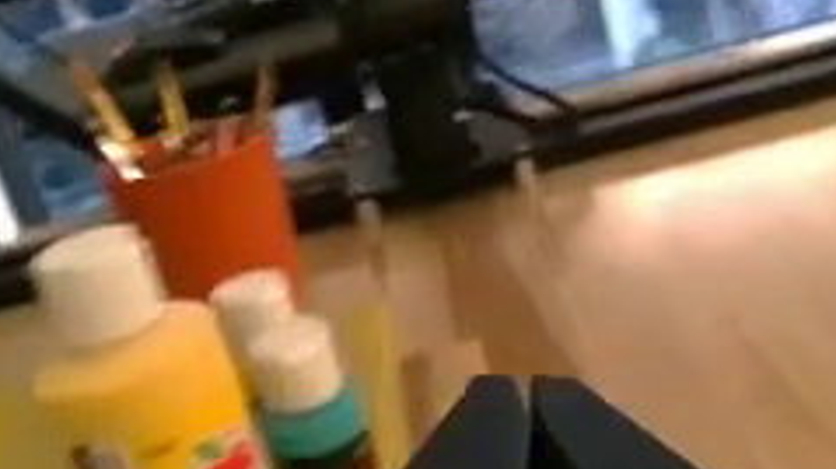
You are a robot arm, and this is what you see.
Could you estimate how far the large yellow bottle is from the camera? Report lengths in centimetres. ~27.4 centimetres
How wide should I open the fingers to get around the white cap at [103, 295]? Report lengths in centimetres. ~2.9 centimetres
